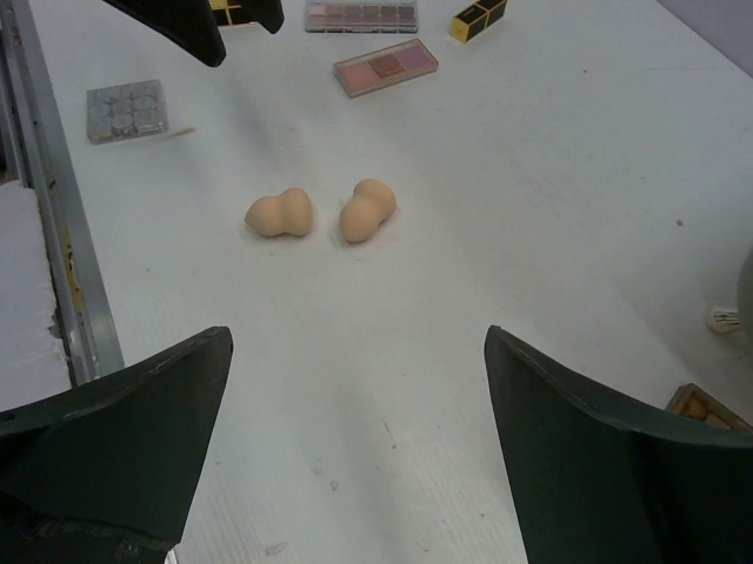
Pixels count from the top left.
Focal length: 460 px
the pink palette at (385, 66) less than 80 centimetres from the end effector fingertips
Return a boolean.
True
